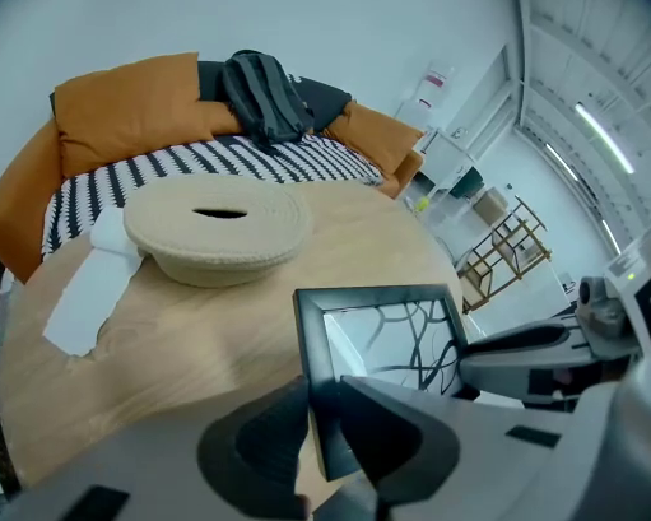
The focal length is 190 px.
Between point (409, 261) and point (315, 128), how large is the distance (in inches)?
39.94

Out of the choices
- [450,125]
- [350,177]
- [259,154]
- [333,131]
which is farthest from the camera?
[450,125]

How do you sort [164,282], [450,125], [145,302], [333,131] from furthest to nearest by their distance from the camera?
[450,125], [333,131], [164,282], [145,302]

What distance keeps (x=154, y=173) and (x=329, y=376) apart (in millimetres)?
630

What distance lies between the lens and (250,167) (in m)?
0.555

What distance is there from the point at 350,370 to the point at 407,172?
1.209m

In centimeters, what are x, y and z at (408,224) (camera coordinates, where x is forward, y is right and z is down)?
(55.0, 24.6, -10.9)

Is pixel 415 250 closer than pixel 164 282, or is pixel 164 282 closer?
pixel 164 282

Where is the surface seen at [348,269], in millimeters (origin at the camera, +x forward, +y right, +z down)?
(342, 41, 16)

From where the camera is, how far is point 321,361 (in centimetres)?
10.3

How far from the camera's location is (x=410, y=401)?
2.27 inches

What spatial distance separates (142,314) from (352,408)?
25.1 cm

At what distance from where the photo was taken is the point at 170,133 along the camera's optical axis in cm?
45.2

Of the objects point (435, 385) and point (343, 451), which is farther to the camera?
point (435, 385)

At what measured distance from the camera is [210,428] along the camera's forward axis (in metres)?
0.040

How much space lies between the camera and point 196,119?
0.503 m

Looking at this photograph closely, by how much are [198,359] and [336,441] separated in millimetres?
172

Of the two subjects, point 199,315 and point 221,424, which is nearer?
point 221,424

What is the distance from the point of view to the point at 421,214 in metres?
1.866

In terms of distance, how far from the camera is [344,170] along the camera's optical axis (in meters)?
0.808

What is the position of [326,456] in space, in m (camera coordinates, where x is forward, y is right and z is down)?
(0.080, 0.002, 0.115)

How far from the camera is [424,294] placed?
147mm

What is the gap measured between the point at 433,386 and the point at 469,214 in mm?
4126
